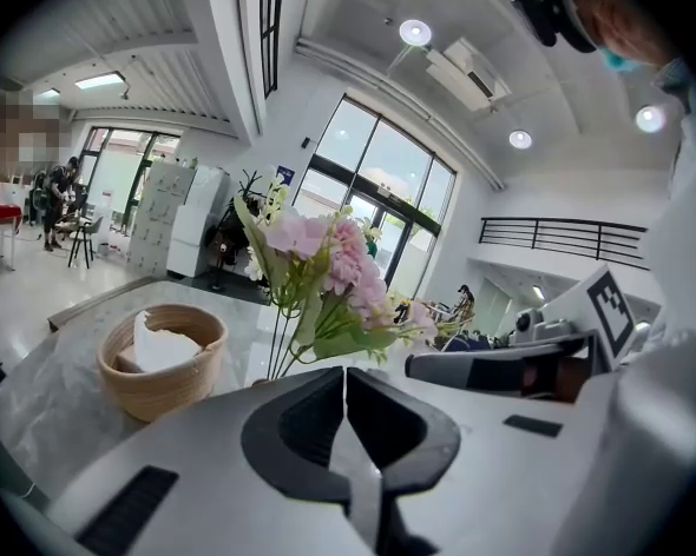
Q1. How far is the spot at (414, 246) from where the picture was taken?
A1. 13.8 ft.

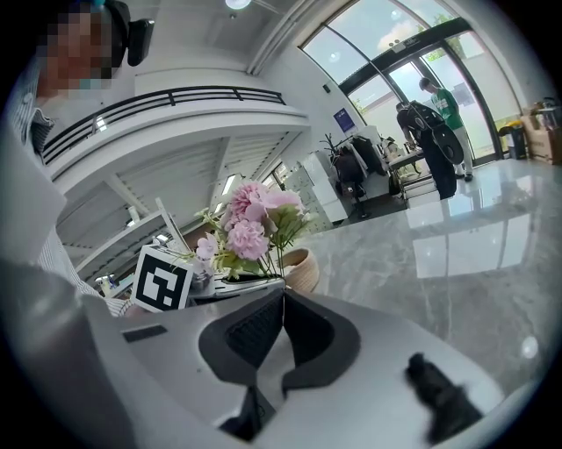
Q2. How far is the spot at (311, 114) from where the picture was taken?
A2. 8.6 ft.

